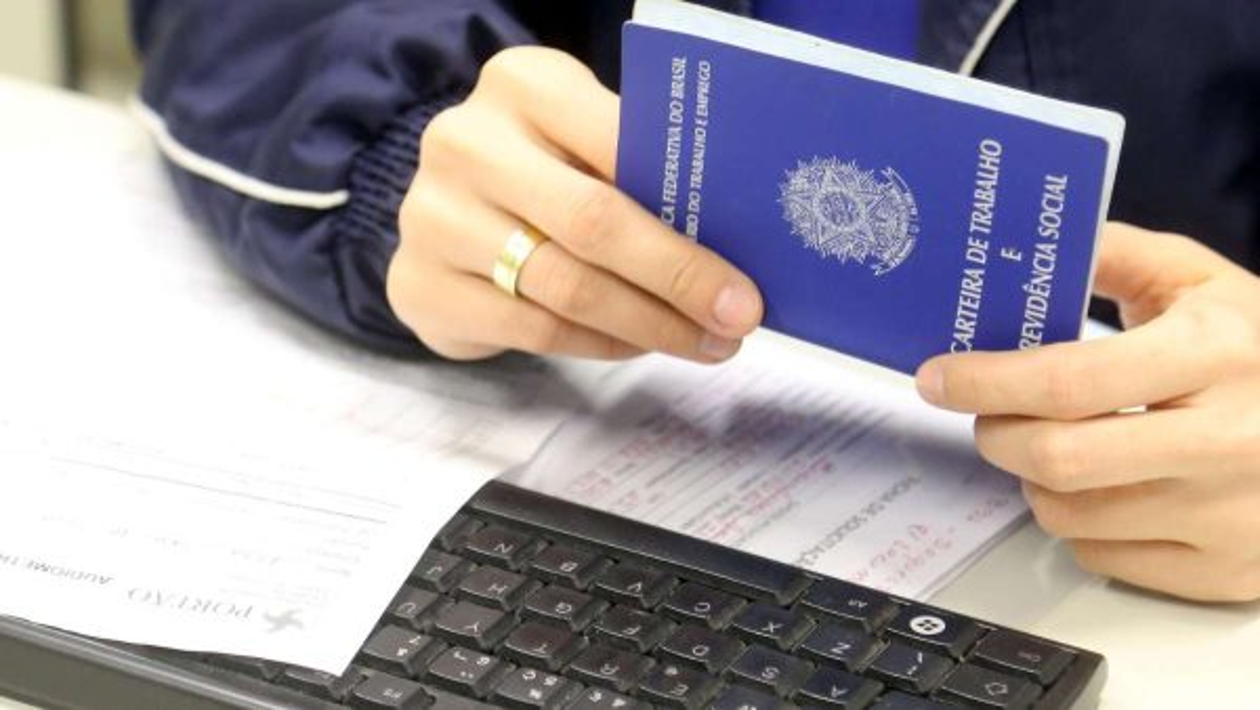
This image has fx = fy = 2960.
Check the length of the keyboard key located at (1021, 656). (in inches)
0.8 inches.
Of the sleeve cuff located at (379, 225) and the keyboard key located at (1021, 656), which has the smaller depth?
The keyboard key.
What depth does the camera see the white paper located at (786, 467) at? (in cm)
81.5 centimetres.
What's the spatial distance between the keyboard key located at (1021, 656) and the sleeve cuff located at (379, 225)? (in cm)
26.6 centimetres.
